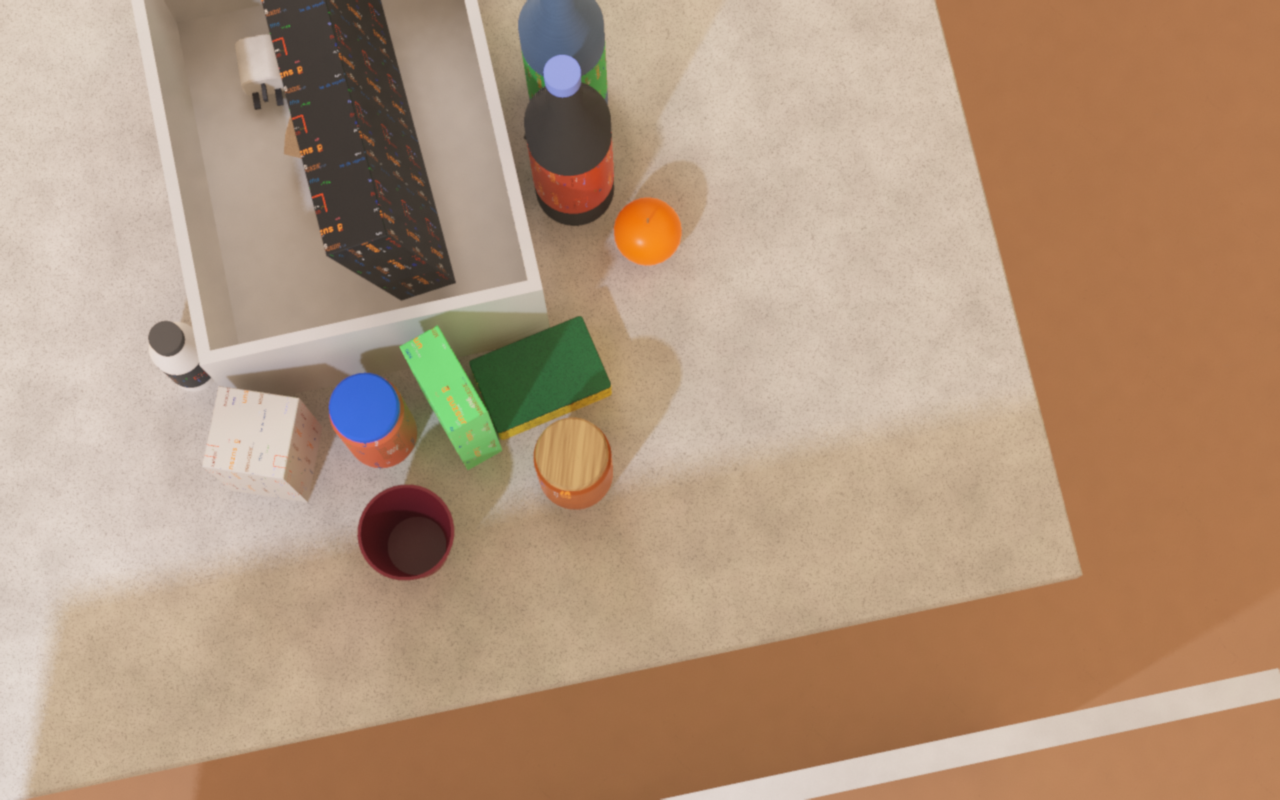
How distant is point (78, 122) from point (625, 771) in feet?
3.453

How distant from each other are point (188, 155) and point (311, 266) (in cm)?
15.5

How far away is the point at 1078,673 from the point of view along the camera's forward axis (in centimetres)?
249.7

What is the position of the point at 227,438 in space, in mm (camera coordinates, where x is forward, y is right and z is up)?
(1729, -358, -33)

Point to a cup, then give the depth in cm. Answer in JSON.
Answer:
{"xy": [406, 532], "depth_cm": 183.8}

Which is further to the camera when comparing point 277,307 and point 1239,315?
point 1239,315

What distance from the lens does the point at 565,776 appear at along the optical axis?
2472 mm

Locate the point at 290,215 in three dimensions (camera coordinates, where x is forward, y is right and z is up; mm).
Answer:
(1903, -334, 176)

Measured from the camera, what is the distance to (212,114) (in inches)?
75.78

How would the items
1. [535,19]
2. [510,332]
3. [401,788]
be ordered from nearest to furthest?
[535,19] → [510,332] → [401,788]

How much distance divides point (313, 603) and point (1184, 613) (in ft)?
3.948

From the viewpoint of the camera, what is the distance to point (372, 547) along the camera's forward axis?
1782mm

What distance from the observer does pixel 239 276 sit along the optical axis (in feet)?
6.204

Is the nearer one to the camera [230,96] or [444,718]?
[230,96]

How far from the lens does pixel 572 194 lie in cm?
180.8

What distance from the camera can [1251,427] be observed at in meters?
2.562

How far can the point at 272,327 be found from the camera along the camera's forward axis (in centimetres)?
188.0

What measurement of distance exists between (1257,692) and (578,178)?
73.7 centimetres
